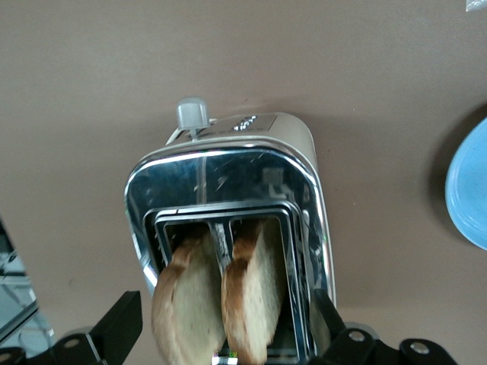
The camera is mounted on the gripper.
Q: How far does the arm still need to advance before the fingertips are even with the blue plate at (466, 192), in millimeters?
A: About 183 mm along the axis.
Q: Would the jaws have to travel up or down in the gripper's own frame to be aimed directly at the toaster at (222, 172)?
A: It's up in the gripper's frame.
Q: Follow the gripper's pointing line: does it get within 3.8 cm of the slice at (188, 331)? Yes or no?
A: No.
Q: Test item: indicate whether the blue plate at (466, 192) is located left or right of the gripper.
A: Looks like right.
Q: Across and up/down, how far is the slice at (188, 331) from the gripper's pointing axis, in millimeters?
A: You'd move 32 mm left and 50 mm down.
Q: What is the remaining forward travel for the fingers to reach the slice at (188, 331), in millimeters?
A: 48 mm from the fingertips.
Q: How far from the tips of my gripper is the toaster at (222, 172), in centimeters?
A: Close to 7.9 cm.
